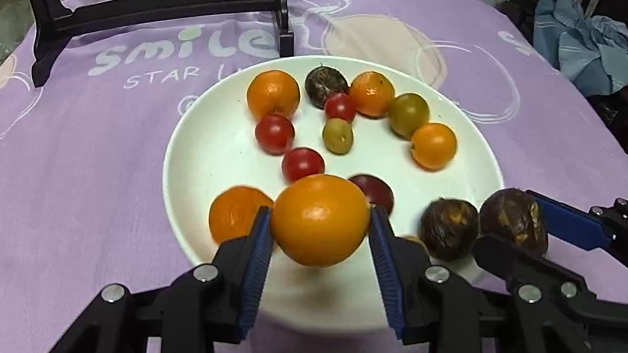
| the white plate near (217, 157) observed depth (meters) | 0.236 |
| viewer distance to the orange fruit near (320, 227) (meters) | 0.100 |
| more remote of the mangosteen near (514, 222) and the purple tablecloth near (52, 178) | purple tablecloth |
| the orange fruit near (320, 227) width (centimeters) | 3.5 |
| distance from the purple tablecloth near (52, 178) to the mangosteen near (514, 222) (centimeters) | 32.3 |
